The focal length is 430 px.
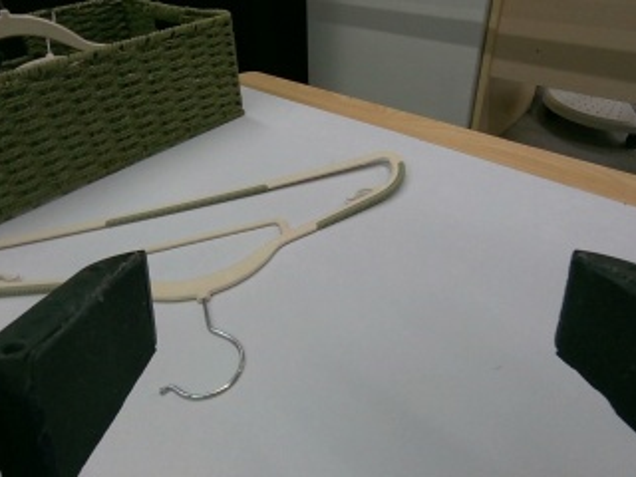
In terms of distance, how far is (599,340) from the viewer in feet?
0.269

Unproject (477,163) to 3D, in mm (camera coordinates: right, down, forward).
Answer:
(159, -74, 429)

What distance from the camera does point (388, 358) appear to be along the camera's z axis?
26.0 cm

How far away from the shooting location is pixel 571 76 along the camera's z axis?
49.94 inches

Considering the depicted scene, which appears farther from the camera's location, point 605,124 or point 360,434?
point 605,124

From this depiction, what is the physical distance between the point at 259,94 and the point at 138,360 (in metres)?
0.575

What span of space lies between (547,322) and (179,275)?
0.257m

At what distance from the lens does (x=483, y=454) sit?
0.699 feet

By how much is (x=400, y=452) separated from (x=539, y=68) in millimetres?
1416

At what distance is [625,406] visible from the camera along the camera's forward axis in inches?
3.06

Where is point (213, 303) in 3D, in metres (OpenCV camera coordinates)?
(-0.073, 0.045, 0.303)

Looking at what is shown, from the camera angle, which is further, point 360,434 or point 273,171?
point 273,171

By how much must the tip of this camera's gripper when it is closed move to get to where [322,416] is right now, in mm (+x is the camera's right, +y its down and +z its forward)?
(-5, 90, 121)

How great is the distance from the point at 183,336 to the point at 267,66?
1.581m

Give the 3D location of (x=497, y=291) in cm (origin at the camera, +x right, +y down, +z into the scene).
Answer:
(12.3, 3.6, 29.7)

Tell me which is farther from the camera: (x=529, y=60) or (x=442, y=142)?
(x=529, y=60)

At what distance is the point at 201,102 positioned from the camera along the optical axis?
1.640ft

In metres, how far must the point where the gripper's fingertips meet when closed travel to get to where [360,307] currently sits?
0.186

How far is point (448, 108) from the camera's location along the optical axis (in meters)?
1.539

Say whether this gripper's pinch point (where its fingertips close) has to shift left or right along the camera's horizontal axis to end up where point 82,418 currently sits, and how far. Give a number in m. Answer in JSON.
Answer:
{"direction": "left", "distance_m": 0.045}

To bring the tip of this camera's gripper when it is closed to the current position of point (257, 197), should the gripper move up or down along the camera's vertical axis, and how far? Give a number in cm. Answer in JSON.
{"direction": "up", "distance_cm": 4.4}

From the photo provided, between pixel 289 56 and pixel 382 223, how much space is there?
1.551 m

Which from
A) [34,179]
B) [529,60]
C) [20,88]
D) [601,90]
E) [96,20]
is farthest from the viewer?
[529,60]

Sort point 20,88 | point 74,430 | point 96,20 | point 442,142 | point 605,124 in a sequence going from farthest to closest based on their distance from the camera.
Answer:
point 605,124
point 96,20
point 442,142
point 20,88
point 74,430

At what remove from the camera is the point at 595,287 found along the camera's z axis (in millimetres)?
82

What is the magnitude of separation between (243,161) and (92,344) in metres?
0.404

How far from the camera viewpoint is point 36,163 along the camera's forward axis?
0.393 m
